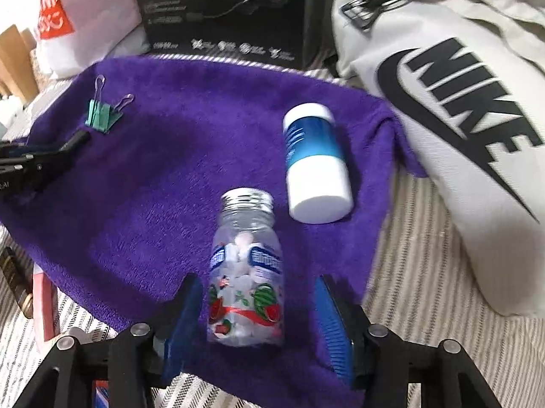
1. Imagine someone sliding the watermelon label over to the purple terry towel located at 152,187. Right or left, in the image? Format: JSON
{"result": "left"}
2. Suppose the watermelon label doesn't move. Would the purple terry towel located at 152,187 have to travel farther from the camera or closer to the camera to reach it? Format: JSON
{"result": "closer"}
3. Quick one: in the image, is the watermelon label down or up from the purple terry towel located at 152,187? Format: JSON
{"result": "down"}
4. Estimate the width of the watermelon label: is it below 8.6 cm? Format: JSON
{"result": true}
